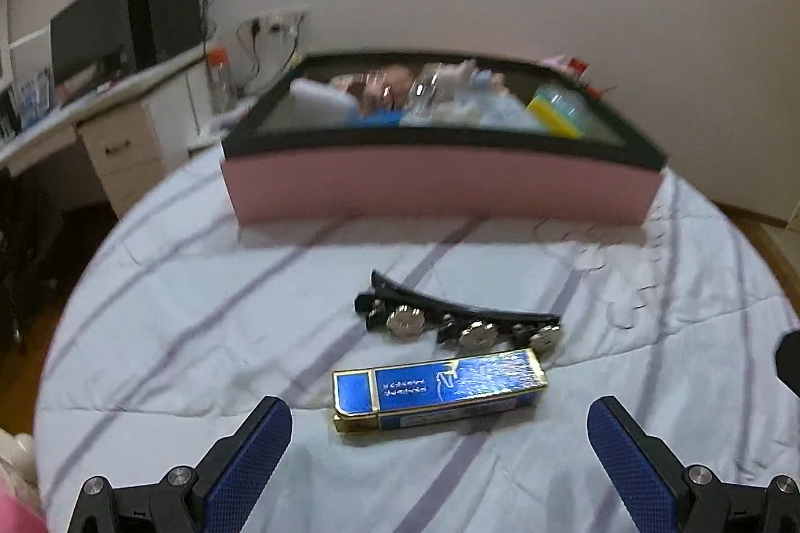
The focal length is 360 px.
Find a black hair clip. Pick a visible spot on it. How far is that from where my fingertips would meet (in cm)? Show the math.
Where the fingertips would meet: pixel (435, 389), depth ≈ 13.1 cm
Black hair clip: pixel (394, 308), depth ≈ 15.1 cm
Ahead = object depth - fingertip depth = 15.1 - 13.1 = 2.0 cm
Right of the fingertips ≈ -1.7 cm
Down from the fingertips ≈ -3.0 cm
Distance = √(ahead² + right² + down²) = √(2.0² + (-1.7)² + (-3.0)²) = 4.0 cm
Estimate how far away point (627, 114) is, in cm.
130.4
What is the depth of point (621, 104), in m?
1.265
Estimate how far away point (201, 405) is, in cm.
11.8
